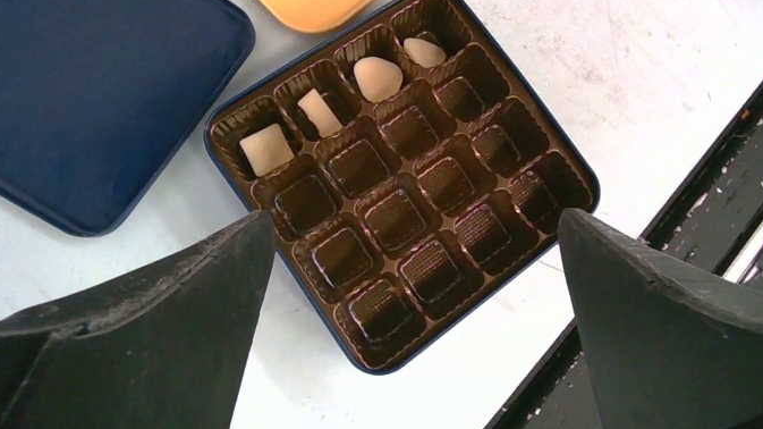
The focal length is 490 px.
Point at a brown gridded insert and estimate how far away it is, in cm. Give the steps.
Pixel: (417, 201)
Edges: (321, 50), (491, 293)
Apparent span = √((491 − 321)² + (293 − 50)²) = 297 px
Actual span ≈ 18.1 cm
Depth = focal length × actual span ÷ apparent span = 490 × 18.1 ÷ 297 = 29.9 cm
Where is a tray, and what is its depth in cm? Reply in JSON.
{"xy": [93, 45], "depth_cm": 33.7}
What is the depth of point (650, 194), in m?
0.368
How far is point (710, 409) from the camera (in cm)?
7.2
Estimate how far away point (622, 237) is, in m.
0.115
